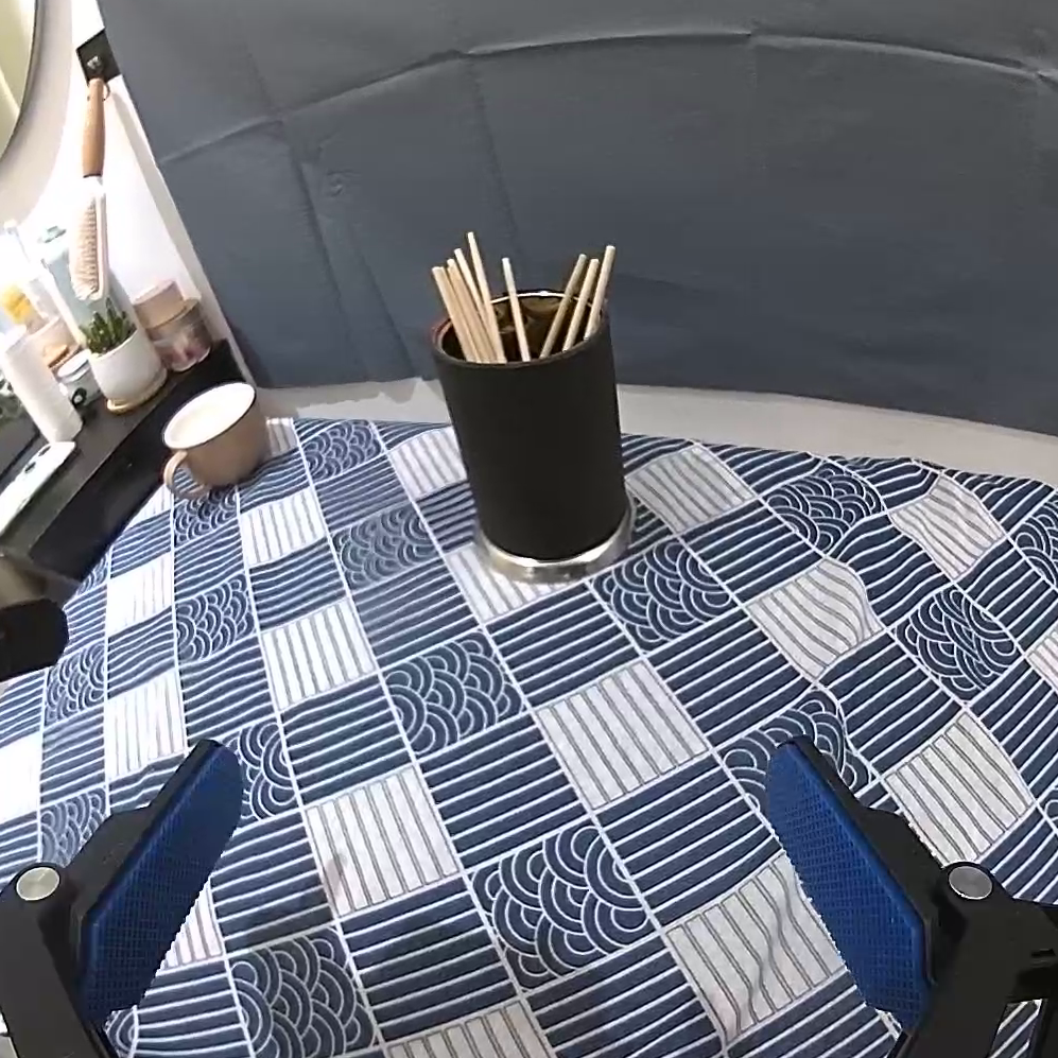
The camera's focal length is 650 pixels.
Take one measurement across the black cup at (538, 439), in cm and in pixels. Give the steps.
Physical span ≈ 9.7 cm
Edges: (461, 449), (619, 429)
Span in pixels = √((619 − 461)² + (449 − 429)²) = 159 px
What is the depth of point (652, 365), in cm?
54.3
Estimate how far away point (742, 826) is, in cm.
29.9
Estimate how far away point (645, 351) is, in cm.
53.5
